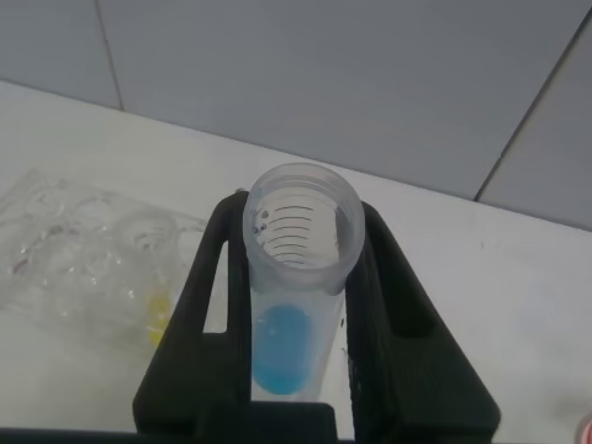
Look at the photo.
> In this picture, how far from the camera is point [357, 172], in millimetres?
423
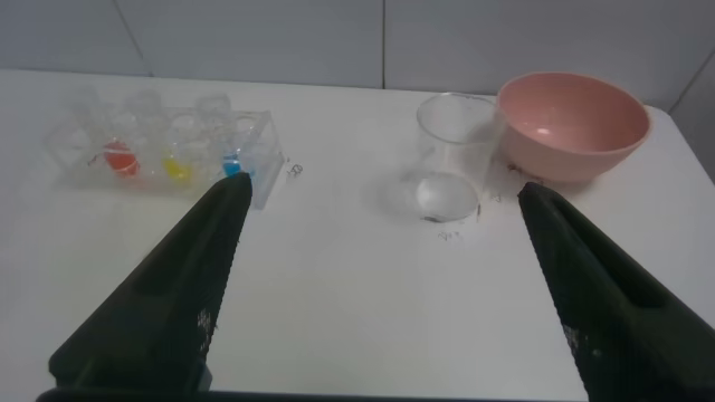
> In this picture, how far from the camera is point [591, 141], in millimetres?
412
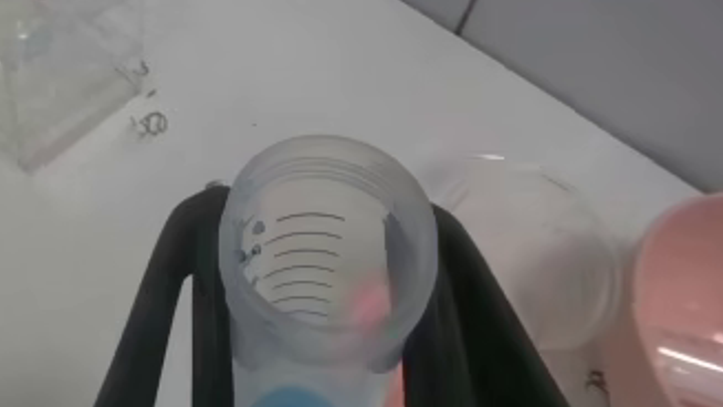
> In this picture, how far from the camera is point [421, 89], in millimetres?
445
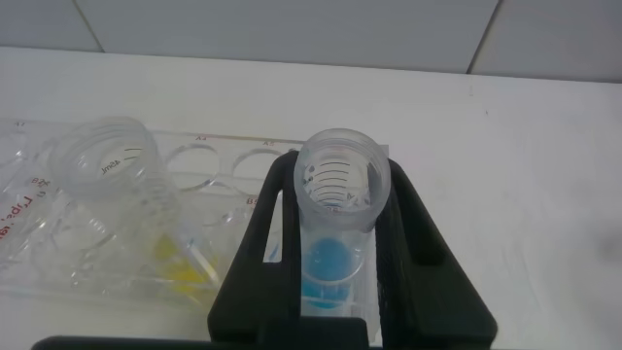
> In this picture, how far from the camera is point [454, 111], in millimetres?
288
